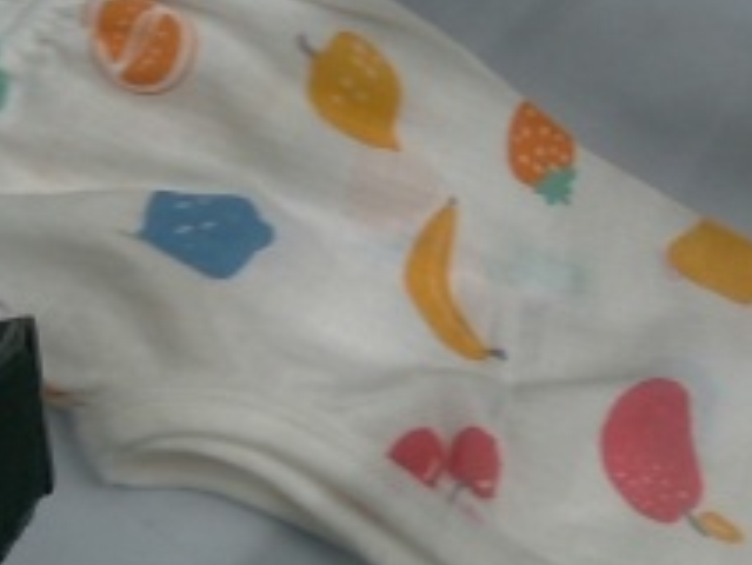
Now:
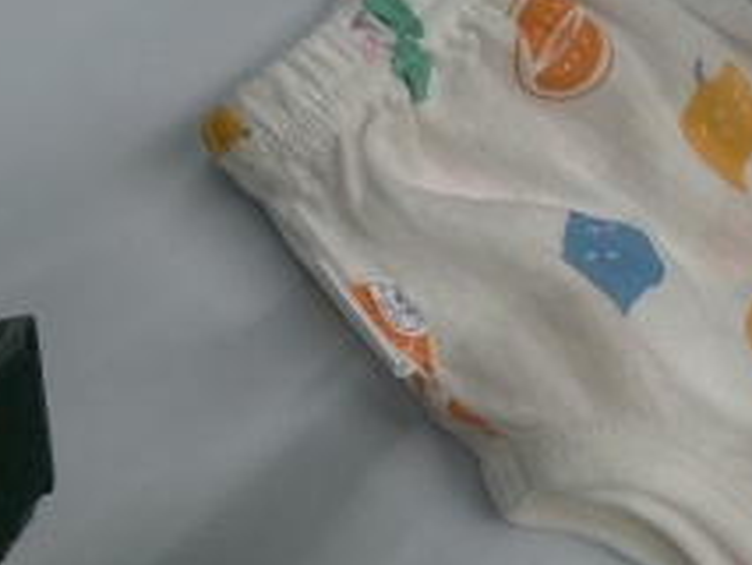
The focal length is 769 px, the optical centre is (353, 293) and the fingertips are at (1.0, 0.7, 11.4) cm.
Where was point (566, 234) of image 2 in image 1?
[148, 213]
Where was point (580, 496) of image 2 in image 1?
[146, 446]
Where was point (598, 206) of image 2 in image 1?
[209, 184]
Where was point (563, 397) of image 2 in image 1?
[130, 360]
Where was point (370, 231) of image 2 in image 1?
out of view
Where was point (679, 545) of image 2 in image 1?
[265, 479]
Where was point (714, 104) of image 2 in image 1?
[336, 73]
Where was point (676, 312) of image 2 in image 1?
[299, 270]
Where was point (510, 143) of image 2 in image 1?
[92, 139]
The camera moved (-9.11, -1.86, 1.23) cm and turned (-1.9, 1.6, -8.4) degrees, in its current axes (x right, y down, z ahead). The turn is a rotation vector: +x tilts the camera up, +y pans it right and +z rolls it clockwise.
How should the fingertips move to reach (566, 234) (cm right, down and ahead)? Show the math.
Match in image 1: (148, 213)
Lens distortion: small
With the camera's turn undone = (148, 213) rotated by (1.9, -1.6, 8.4) degrees = (140, 155)
Parallax in x = 140 − 566 = -426 px
Pixels from centre = 140 − 353 = -213 px
Depth = (focal length × move right − pixels from centre × move ahead) ÷ parallax = (769 × (-9.11) − (-213) × 1.23) ÷ (-426) = (-7005.59 − (-261.99)) ÷ (-426) = -6743.6 ÷ (-426) = 15.8 cm
Right of the camera = (x − centre x) × depth ÷ focal length = (566 − 353) × 15.8 ÷ 769 = 4.4 cm
Down from the camera = (y − centre y) × depth ÷ focal length = (234 − 293) × 15.8 ÷ 769 = -1.2 cm
Offset = (right, down, depth) − fingertips = (4.4, -1.2, 15.8) − (1.0, 0.7, 11.4) = (3.4, -1.9, 4.4) cm
Between the fingers? no
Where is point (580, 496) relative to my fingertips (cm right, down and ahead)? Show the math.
Match in image 1: (146, 446)
Lens distortion: small
With the camera's turn undone = (146, 446) rotated by (1.9, -1.6, 8.4) degrees = (106, 387)
Parallax in x = 106 − 580 = -474 px
Pixels from centre = 106 − 353 = -247 px
Depth = (focal length × move right − pixels from centre × move ahead) ÷ parallax = (769 × (-9.11) − (-247) × 1.23) ÷ (-474) = (-7005.59 − (-303.81)) ÷ (-474) = -6701.78 ÷ (-474) = 14.1 cm
Right of the camera = (x − centre x) × depth ÷ focal length = (580 − 353) × 14.1 ÷ 769 = 4.2 cm
Down from the camera = (y − centre y) × depth ÷ focal length = (496 − 293) × 14.1 ÷ 769 = 3.7 cm
Offset = (right, down, depth) − fingertips = (4.2, 3.7, 14.1) − (1.0, 0.7, 11.4) = (3.2, 3.0, 2.7) cm
Between the fingers? no
